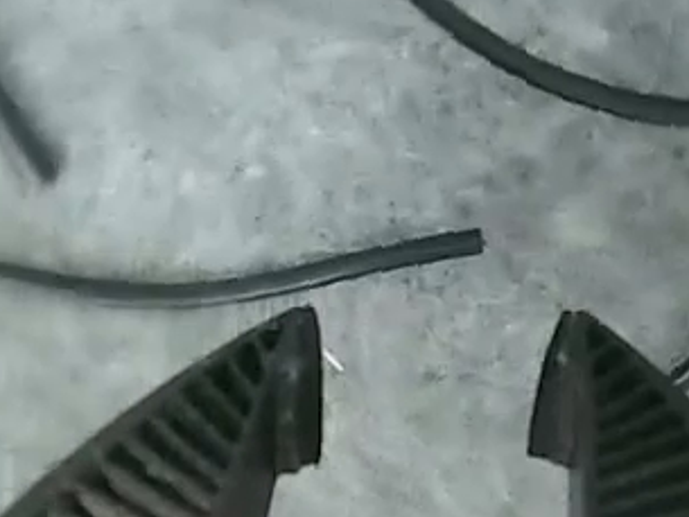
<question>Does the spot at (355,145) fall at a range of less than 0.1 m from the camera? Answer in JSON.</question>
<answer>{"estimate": false}</answer>
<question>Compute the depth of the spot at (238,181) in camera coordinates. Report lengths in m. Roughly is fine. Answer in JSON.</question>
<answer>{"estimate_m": 0.16}</answer>
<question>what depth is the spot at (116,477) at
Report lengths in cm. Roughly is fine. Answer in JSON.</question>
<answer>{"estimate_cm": 10}</answer>
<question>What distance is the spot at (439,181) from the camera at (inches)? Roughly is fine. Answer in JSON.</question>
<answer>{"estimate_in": 6}</answer>
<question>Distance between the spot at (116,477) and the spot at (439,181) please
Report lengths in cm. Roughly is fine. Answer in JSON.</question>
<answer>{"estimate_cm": 8}</answer>
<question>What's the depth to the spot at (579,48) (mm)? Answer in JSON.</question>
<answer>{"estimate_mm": 154}</answer>
